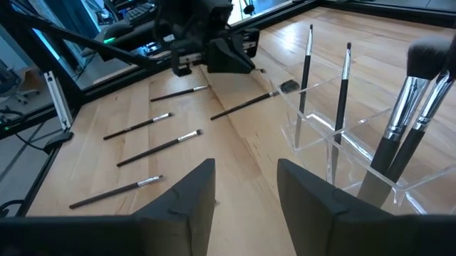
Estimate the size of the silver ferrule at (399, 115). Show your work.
Physical size ≈ 4.6 cm
Edge pixels: (388, 139), (419, 78)
Apparent size = √((419 − 388)² + (139 − 78)²) = 68 px
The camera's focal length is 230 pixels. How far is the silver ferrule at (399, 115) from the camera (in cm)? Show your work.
Distance from the camera = focal length × physical size / apparent size = 230 × 4.6 / 68 = 15.6 cm
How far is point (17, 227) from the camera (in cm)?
3.4
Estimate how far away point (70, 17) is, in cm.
422.9
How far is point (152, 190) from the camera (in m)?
0.298
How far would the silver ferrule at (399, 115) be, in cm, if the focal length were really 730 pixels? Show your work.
Distance from the camera = focal length × physical size / apparent size = 730 × 4.6 / 68 = 49.4 cm
